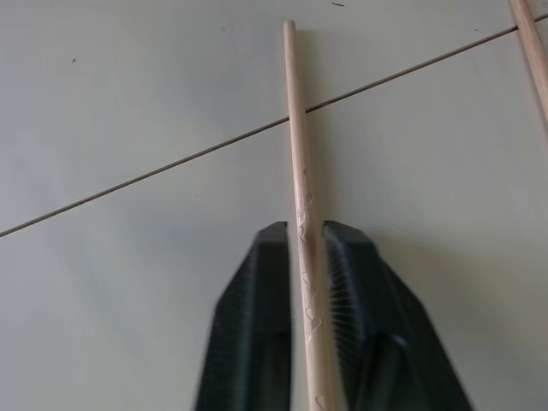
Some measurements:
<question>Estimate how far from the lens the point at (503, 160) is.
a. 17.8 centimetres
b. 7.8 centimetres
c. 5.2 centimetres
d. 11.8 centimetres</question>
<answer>d.</answer>
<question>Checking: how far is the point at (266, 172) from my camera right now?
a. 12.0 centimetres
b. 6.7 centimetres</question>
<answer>a.</answer>
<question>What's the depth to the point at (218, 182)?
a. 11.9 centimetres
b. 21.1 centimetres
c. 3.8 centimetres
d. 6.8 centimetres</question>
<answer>a.</answer>
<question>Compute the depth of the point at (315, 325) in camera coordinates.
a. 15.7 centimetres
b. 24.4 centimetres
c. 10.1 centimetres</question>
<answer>c.</answer>
